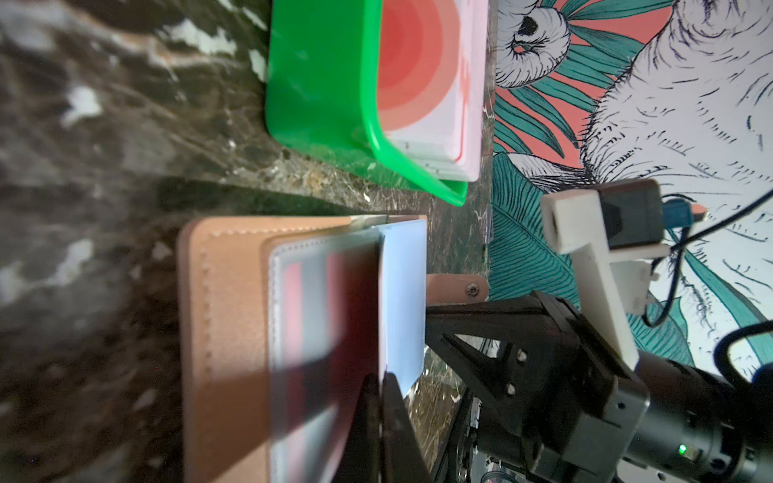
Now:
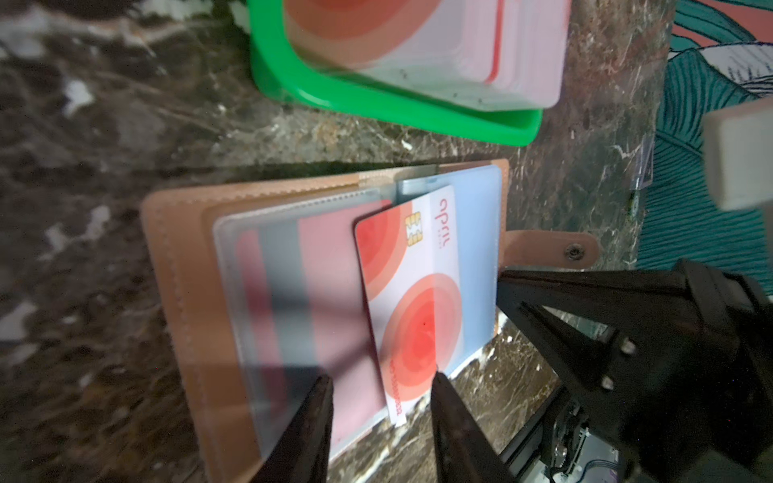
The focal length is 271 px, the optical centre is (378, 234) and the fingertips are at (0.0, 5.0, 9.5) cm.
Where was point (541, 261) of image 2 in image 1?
[449, 299]
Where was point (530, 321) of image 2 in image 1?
[449, 349]
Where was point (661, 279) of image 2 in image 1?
[528, 302]
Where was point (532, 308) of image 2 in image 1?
[450, 338]
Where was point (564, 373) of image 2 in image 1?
[478, 387]
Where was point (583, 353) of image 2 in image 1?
[487, 369]
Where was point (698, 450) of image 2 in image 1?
[575, 416]
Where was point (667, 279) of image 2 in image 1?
[531, 302]
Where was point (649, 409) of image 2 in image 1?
[537, 401]
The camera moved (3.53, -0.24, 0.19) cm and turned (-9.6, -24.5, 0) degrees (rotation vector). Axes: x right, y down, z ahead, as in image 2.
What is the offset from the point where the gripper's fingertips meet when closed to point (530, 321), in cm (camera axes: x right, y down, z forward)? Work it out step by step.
In image 1: (449, 349)
Lens distortion: small
With the camera's turn undone = (449, 349) rotated by (9.6, 24.5, 0) degrees = (589, 318)
Disparity in x = 589 - 530 = 59 px
Pixels from centre = 589 - 378 = 211 px
Depth = (focal length * move right - pixels from centre * move ahead) / disparity = (271 * 3.53 - 211 * 0.19) / 59 = (956.63 - 40.09) / 59 = 916.54 / 59 = 15.5 cm
Right of the camera: about 8.7 cm
Down from the camera: about 4.7 cm
Offset = (right, down, depth) - fingertips = (8.7, 4.7, 15.5) - (0.0, 5.0, 9.5) = (8.7, -0.3, 6.0) cm
Would closing now pinch that exact spot? no
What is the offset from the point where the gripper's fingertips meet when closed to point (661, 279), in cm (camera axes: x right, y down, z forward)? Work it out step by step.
In image 1: (528, 302)
Lens distortion: small
With the camera's turn undone = (528, 302) rotated by (9.6, 24.5, 0) degrees = (732, 274)
Disparity in x = 732 - 661 = 71 px
Pixels from centre = 732 - 378 = 354 px
Depth = (focal length * move right - pixels from centre * move ahead) / disparity = (271 * 3.53 - 354 * 0.19) / 71 = (956.63 - 67.26) / 71 = 889.37 / 71 = 12.5 cm
Right of the camera: about 13.1 cm
Down from the camera: about 1.9 cm
Offset = (right, down, depth) - fingertips = (13.1, 1.9, 12.5) - (0.0, 5.0, 9.5) = (13.1, -3.1, 3.0) cm
Would closing now pinch that exact spot? no
